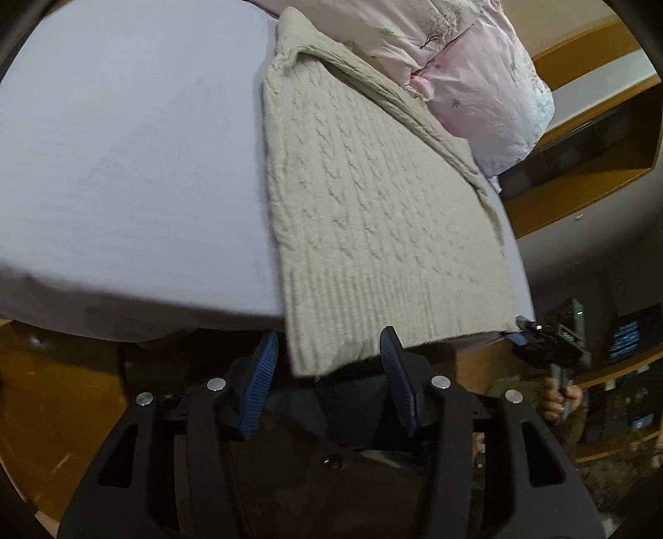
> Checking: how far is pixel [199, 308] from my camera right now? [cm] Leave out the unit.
9.4
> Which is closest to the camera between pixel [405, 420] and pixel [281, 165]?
pixel [405, 420]
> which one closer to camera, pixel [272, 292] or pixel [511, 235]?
pixel [272, 292]
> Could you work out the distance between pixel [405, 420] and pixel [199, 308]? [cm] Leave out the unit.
8.8
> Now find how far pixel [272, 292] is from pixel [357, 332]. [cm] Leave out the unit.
4.8
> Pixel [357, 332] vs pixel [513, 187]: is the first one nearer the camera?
yes
